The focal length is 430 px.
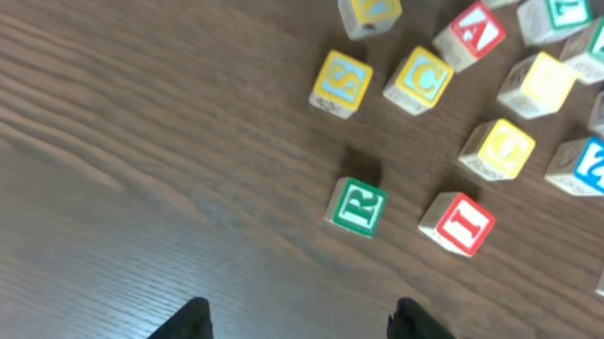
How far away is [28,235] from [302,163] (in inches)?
7.21

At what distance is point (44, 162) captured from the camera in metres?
0.274

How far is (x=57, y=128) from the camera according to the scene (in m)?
0.276

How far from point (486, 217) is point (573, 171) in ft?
0.224

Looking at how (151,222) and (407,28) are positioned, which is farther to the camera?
(407,28)

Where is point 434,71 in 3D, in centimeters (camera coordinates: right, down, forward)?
(8.4, -6.2, 27.2)

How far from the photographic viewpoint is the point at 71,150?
0.907 ft

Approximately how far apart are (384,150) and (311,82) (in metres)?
0.069

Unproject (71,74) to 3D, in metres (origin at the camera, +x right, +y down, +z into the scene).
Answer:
(-0.152, -0.063, 0.279)

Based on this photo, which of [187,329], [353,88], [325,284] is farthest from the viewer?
[325,284]

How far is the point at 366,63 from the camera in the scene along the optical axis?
299mm

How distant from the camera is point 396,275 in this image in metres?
0.293

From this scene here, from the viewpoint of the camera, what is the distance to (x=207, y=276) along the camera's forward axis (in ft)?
0.920

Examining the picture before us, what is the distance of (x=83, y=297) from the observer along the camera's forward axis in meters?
0.272

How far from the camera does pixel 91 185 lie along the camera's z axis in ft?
0.907

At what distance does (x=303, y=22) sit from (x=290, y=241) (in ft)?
0.493

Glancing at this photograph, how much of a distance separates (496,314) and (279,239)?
6.35 inches

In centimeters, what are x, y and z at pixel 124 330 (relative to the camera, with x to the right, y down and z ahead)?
(-11.5, 10.4, 27.3)

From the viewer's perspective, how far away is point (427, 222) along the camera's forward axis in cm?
28.4

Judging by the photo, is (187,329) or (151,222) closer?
(187,329)

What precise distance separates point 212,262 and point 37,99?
15.6 cm

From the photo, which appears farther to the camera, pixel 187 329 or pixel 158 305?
pixel 158 305

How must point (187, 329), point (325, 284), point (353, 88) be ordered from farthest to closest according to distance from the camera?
point (325, 284), point (353, 88), point (187, 329)
